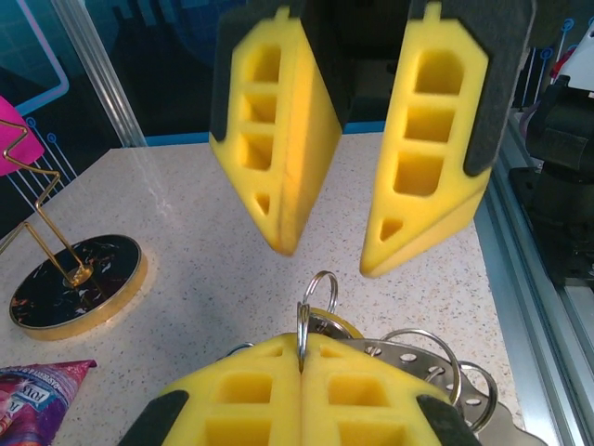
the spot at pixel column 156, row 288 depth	428 millimeters
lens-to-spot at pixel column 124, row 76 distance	760 millimeters
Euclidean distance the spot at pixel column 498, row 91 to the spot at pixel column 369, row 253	46 millimeters
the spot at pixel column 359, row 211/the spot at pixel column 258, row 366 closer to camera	the spot at pixel column 258, row 366
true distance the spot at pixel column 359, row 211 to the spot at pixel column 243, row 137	389 millimeters
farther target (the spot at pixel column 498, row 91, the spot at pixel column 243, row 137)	the spot at pixel column 243, row 137
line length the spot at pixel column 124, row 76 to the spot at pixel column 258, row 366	844 millimeters
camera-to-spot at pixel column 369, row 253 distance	91 millimeters
